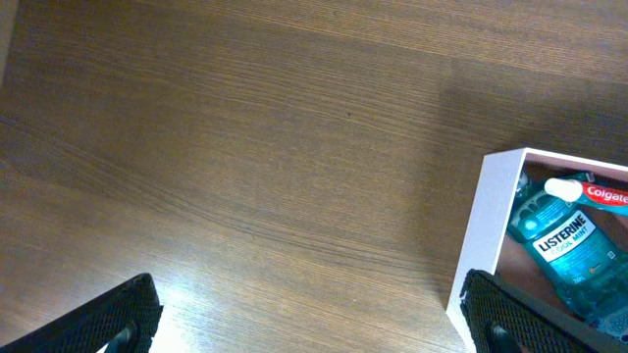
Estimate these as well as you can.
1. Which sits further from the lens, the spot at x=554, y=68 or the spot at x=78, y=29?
Between the spot at x=78, y=29 and the spot at x=554, y=68, the object deeper in the scene is the spot at x=78, y=29.
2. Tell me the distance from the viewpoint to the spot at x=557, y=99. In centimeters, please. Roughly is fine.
The camera sees the spot at x=557, y=99 at a depth of 36 cm.
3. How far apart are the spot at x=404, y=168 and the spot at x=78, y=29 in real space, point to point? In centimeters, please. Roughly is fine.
The segment joining the spot at x=404, y=168 and the spot at x=78, y=29 has a length of 50 cm.
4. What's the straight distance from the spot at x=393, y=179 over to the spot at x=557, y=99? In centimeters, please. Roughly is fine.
A straight line from the spot at x=393, y=179 to the spot at x=557, y=99 would be 20 cm long.
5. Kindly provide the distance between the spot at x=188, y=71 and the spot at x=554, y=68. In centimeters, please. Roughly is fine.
The 3D distance between the spot at x=188, y=71 and the spot at x=554, y=68 comes to 45 cm.
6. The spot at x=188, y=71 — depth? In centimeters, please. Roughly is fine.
The spot at x=188, y=71 is at a depth of 43 cm.
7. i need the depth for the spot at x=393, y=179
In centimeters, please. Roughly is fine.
The spot at x=393, y=179 lies at roughly 38 cm from the camera.
